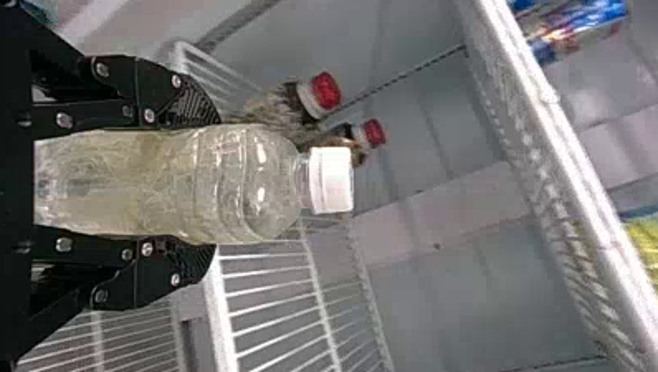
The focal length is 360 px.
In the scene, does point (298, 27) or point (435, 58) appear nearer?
point (298, 27)

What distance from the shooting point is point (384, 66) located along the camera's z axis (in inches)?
22.42

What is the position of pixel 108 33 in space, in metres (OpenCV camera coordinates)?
(-0.228, -0.158, 0.369)

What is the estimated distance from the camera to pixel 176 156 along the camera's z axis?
14.5 cm

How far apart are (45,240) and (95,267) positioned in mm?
27

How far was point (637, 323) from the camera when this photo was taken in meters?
0.178

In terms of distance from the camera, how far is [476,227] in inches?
20.84

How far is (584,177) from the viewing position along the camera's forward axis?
19.6cm

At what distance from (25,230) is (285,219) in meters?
0.089

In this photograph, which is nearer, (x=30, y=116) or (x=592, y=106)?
(x=30, y=116)

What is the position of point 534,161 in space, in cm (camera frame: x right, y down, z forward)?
(20.2, -2.4, 34.6)

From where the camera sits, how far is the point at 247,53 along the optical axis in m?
0.452

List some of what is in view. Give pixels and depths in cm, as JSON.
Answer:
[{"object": "white cap", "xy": [331, 181], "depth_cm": 15.5}]

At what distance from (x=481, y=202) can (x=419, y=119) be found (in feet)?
0.576

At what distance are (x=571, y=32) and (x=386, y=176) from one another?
0.336m

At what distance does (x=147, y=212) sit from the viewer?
14.6 centimetres

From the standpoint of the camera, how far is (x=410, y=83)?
0.621 meters

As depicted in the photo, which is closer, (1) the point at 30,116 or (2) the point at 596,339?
(1) the point at 30,116
